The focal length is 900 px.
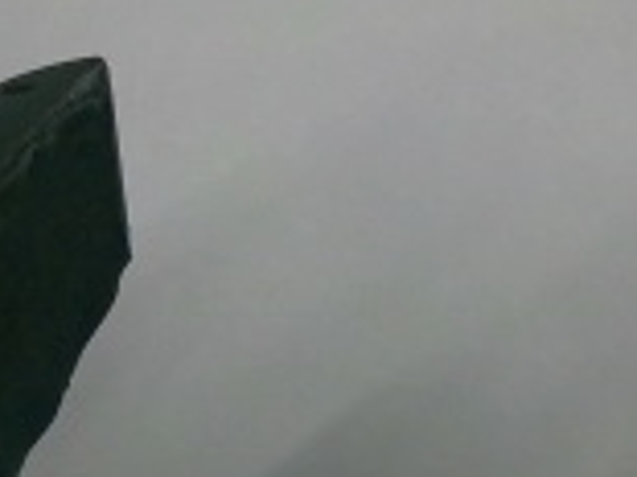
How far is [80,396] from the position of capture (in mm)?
133

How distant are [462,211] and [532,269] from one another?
16mm

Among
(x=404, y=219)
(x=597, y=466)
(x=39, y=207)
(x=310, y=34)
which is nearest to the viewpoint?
(x=39, y=207)

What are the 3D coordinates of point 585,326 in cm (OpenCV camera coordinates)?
(4.2, 1.4, 13.7)

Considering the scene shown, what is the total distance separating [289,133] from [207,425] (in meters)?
0.06

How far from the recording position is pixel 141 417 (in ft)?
0.43

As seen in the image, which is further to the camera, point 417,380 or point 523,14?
point 523,14

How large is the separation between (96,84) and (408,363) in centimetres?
6.4

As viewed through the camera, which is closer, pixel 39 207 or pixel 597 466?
pixel 39 207

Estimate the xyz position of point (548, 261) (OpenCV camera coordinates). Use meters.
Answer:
(0.038, 0.004, 0.145)

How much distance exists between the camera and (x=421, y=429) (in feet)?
0.42

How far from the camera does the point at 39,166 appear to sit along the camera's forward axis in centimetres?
8.4

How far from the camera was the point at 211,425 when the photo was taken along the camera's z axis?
130mm

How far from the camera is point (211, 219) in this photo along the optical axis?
0.15 m

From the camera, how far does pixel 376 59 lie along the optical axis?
173 millimetres

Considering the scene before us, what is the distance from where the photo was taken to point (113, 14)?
7.19 inches

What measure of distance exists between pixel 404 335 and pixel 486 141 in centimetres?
4.3

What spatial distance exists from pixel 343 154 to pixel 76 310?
0.08 metres

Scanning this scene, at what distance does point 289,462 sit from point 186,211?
4.7 cm

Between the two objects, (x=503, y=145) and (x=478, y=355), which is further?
(x=503, y=145)

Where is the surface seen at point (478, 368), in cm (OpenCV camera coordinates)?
(2.4, 1.9, 13.4)

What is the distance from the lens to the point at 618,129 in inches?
6.35

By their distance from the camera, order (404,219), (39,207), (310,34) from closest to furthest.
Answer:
(39,207), (404,219), (310,34)
